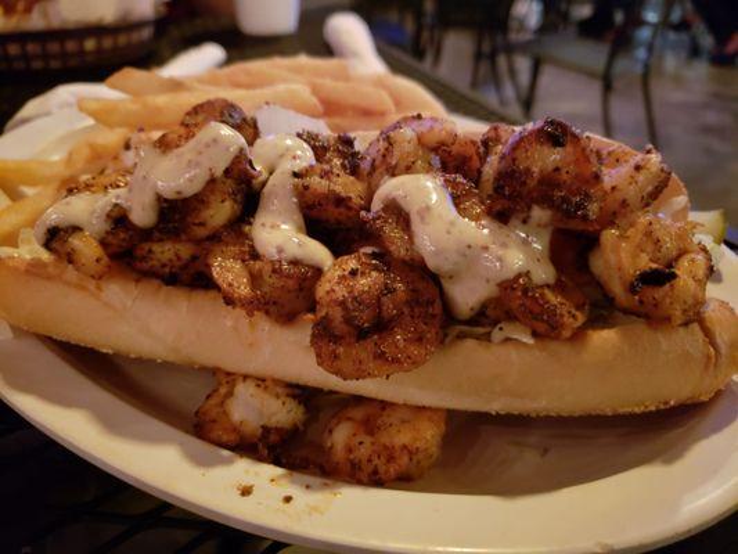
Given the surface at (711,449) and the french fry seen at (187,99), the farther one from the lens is the french fry seen at (187,99).
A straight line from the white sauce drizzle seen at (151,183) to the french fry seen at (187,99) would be 10 cm long.
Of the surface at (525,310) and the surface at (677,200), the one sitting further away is the surface at (677,200).
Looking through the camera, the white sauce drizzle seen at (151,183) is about 30 cm away.
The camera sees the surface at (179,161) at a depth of 30 cm.
